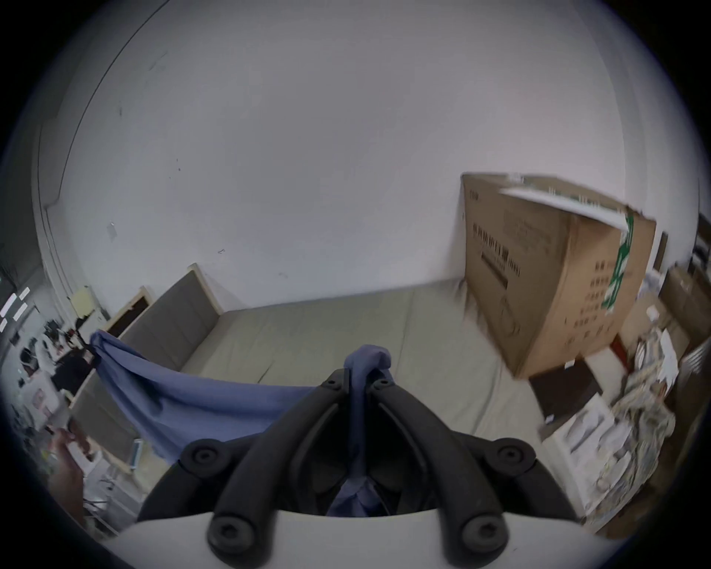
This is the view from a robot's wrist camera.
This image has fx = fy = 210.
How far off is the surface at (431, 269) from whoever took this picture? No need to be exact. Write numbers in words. ninety-nine centimetres
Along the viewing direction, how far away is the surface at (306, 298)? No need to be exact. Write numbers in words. one hundred fourteen centimetres
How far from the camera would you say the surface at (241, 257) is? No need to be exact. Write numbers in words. one hundred four centimetres
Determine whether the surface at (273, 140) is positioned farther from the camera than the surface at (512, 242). yes
